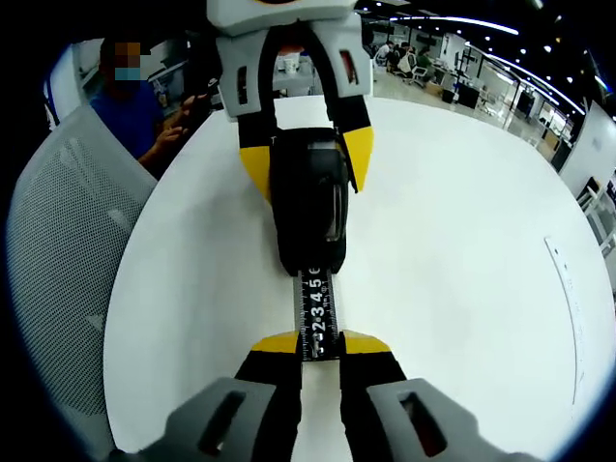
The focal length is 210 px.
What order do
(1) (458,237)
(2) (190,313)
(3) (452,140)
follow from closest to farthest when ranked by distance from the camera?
(2) (190,313) < (1) (458,237) < (3) (452,140)

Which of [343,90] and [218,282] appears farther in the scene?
[218,282]

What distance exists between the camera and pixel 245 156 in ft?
0.42

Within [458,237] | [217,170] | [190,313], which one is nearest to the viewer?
[190,313]

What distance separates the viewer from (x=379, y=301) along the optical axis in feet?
0.45

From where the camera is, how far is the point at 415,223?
175mm

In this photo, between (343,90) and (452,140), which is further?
(452,140)

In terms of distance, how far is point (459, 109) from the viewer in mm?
2545

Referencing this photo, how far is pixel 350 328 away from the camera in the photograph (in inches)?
4.95

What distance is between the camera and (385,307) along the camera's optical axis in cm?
13.2

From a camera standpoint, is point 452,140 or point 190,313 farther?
point 452,140

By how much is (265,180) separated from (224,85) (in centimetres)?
7.4

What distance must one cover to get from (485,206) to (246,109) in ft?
0.93

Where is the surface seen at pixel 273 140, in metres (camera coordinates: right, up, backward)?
(-0.023, 0.059, -0.124)

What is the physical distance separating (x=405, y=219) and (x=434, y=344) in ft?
0.38

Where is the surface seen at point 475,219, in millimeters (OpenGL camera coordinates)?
(190, 14, -176)

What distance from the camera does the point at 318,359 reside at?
100 millimetres

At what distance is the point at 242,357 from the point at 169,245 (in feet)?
0.43

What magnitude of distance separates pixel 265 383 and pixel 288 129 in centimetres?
13.4

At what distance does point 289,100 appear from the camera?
0.40 metres

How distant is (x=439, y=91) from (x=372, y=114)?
425.7cm

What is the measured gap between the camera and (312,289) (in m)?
0.13

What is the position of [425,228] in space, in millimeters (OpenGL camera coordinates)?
(110, 3, -171)
